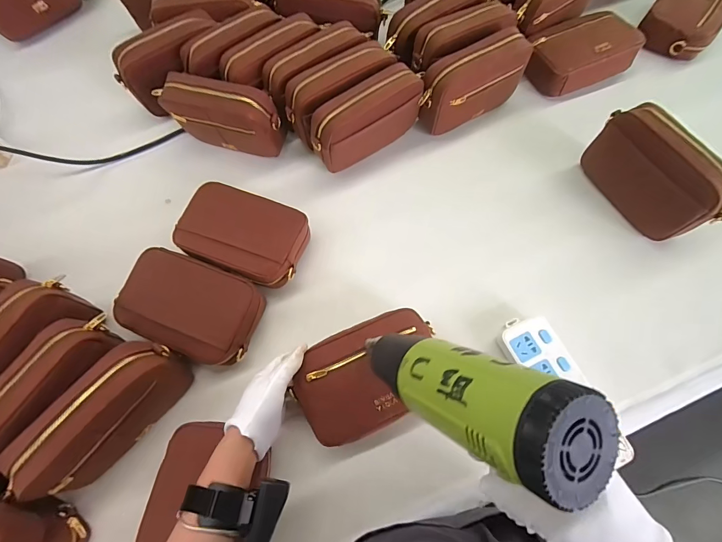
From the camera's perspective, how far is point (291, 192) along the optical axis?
2.099ft

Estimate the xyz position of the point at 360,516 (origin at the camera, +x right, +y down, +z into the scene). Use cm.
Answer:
(-0.1, 31.4, 46.0)

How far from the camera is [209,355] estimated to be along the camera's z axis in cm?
48.5

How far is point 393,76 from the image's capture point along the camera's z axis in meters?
0.548

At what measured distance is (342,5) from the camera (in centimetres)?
63.2

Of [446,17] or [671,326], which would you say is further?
[446,17]

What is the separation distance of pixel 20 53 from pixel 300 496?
1076 millimetres

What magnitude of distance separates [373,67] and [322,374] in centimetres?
46.6

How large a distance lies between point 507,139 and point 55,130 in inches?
34.56

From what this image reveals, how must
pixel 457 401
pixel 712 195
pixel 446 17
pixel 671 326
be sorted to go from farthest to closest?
1. pixel 446 17
2. pixel 671 326
3. pixel 712 195
4. pixel 457 401

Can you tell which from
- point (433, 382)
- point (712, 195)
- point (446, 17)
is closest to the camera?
point (433, 382)

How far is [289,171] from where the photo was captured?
0.654 meters

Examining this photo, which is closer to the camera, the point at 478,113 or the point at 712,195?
the point at 712,195

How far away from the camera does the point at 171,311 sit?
0.500m

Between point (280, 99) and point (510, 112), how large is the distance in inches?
16.37

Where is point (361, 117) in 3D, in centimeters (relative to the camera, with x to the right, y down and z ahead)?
(0.0, -23.1, 54.3)

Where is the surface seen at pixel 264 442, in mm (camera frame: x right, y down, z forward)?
(-109, 192, 405)

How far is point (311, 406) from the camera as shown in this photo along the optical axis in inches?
17.79

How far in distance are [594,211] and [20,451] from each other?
830 mm

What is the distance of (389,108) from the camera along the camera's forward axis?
0.561 metres

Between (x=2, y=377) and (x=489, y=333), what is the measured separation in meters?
0.615

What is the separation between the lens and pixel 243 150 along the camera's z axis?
2.143ft
